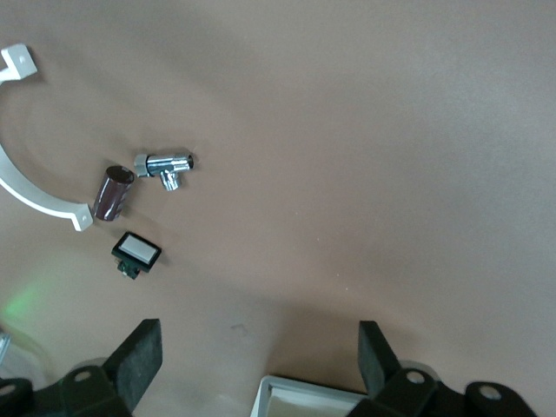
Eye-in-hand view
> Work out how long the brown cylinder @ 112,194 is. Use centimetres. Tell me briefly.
Along its longest axis, the brown cylinder @ 112,194 measures 6.7 centimetres.
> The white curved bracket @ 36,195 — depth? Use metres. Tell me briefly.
In this image, the depth of the white curved bracket @ 36,195 is roughly 0.394 metres.
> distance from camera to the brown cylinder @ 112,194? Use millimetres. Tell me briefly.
From the lens, the brown cylinder @ 112,194 is about 362 millimetres away.
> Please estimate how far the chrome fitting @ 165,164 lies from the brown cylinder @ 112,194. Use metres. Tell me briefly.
The chrome fitting @ 165,164 and the brown cylinder @ 112,194 sit about 0.072 metres from each other.
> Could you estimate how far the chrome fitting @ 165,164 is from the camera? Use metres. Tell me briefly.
The depth of the chrome fitting @ 165,164 is 0.345 metres.
